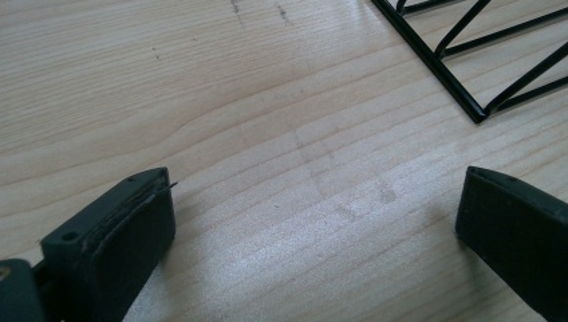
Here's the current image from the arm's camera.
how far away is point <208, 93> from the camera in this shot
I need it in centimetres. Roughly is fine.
13
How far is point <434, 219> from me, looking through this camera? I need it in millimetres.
102
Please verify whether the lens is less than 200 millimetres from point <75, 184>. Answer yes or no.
yes
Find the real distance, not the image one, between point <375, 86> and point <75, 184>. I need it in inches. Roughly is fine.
5
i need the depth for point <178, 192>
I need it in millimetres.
108
